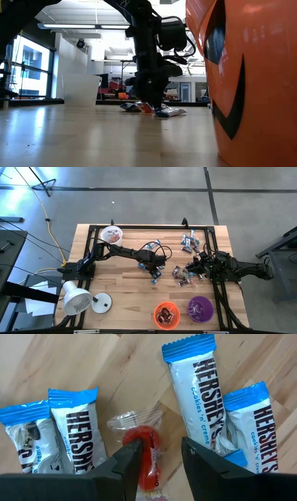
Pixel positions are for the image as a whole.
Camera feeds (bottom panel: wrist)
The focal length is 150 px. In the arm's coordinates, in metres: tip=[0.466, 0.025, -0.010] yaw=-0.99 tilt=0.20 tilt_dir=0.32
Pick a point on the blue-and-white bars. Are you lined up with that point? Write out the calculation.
Blue-and-white bars: pixel (197, 385)
Going straight down, the gripper lands at: (163, 445)
Offset right in the image ≈ 0.018 m
Offset up in the image ≈ 0.041 m
Image right, in the arm's axes = (cos(yaw), sin(yaw)) = (cos(-0.99), sin(-0.99)) = (0.549, -0.836)
Image up, in the arm's axes = (-sin(yaw), cos(yaw)) = (0.836, 0.549)
Move = offset right · image right + offset up · image up = 0.018 · (0.549, -0.836) + 0.041 · (0.836, 0.549) = (0.044, 0.007) m
New position = tip + move = (0.466, 0.025) + (0.044, 0.007) = (0.510, 0.032) m
Length of the move = √(0.044² + 0.007²) = 0.045 m
Lined up (within 0.02 m)? 0.045 ≥ 0.02, so no
